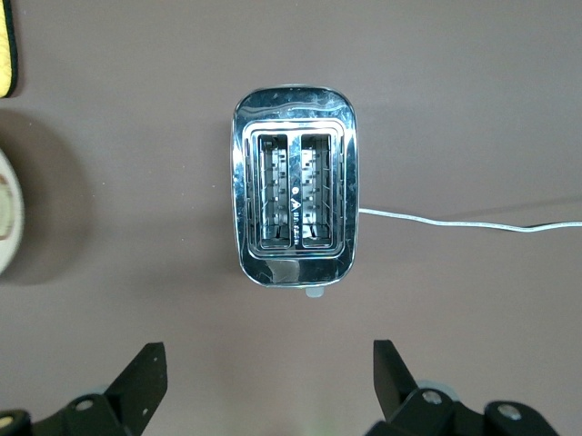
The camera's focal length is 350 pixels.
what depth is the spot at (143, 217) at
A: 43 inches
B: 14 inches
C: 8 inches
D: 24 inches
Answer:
D
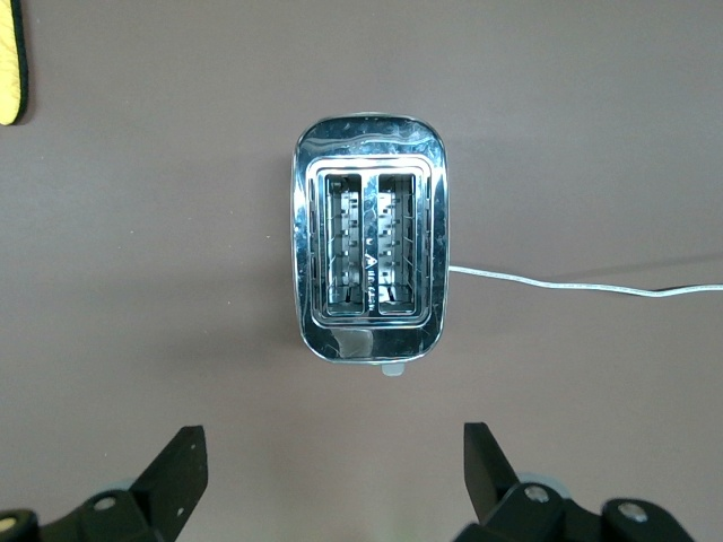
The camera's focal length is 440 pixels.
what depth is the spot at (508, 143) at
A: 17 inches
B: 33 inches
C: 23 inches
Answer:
C
